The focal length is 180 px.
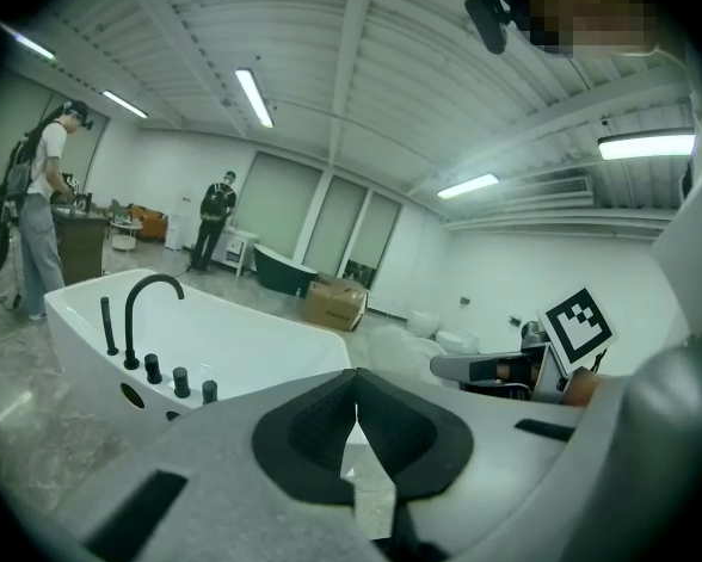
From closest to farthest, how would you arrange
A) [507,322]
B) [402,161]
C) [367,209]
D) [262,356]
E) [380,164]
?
[262,356] → [507,322] → [402,161] → [380,164] → [367,209]

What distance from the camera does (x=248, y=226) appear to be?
353.0 centimetres

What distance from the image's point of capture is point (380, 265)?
4051 mm

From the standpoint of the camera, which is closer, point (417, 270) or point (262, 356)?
point (262, 356)

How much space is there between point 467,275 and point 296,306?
11.047 ft

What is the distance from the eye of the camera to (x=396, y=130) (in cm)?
203.1

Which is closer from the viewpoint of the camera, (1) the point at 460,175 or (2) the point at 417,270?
(1) the point at 460,175

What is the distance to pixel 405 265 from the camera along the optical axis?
408.9 centimetres

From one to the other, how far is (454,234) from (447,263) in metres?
0.760

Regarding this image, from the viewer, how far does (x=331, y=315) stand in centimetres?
247.5

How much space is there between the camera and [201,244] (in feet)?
8.237

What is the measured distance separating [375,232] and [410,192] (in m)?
1.123

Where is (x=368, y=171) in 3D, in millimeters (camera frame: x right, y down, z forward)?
(366, -2298, 3427)

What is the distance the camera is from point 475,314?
2.925 metres

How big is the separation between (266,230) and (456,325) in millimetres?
4397

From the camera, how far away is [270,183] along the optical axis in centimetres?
344.0

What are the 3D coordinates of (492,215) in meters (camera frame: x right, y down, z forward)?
(2.536, -1.173, 2.659)

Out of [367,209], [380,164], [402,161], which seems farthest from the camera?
[367,209]

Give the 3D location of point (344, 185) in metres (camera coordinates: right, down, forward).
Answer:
(-0.140, -2.095, 3.681)

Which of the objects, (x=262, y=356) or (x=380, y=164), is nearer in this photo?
(x=262, y=356)

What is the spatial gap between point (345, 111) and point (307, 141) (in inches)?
56.07

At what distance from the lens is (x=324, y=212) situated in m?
3.735

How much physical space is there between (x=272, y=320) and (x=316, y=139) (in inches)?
136.29
